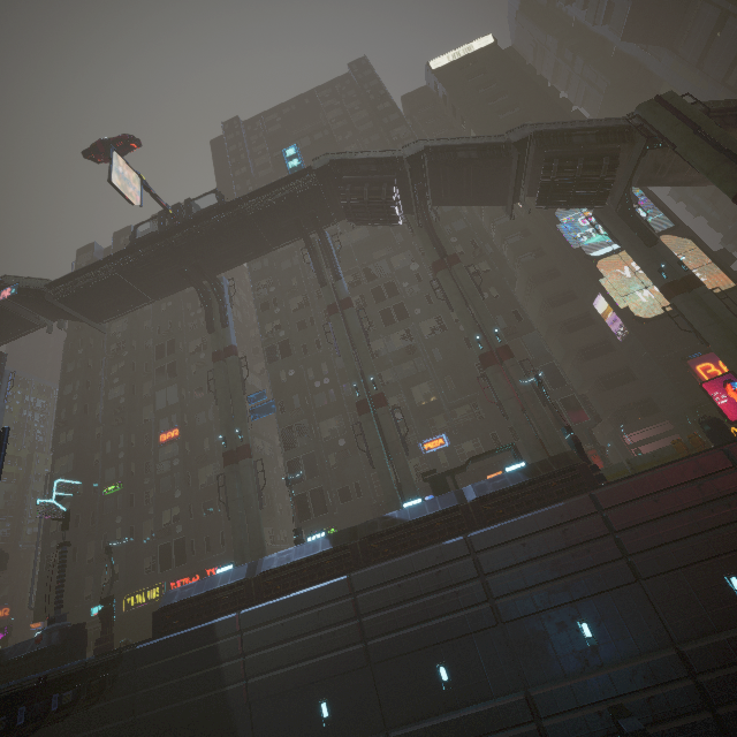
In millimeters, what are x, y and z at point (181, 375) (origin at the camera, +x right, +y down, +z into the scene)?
(-19789, 792, 38969)

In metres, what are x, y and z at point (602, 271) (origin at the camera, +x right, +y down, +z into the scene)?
(20.33, -8.44, 31.97)

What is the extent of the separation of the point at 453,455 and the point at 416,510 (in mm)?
11538

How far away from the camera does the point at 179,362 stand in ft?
130

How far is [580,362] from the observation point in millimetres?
34094

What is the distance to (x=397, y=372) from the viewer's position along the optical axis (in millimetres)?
34062

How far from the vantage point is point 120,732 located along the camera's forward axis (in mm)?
17547

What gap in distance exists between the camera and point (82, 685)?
661 inches

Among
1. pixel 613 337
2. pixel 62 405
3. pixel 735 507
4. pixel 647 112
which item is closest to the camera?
pixel 735 507

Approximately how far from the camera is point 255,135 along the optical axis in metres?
56.0

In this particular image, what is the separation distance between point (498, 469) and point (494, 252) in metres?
21.2

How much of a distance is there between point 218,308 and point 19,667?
26.7 metres

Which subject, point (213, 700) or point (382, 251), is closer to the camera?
point (213, 700)

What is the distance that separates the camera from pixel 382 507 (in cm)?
2930

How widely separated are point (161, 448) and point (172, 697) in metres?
22.2

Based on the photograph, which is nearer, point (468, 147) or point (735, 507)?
point (735, 507)

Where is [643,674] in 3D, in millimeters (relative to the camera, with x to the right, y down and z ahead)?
(10475, 11661, 14055)

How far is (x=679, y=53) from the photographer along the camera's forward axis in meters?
48.9

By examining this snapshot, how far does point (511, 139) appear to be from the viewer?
24.8m

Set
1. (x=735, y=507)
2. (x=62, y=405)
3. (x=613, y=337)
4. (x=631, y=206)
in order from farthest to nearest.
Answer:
(x=62, y=405) > (x=613, y=337) > (x=631, y=206) > (x=735, y=507)

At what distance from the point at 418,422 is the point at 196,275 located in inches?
923

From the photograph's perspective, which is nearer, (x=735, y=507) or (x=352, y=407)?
(x=735, y=507)

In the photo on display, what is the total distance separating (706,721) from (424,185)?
32310 millimetres
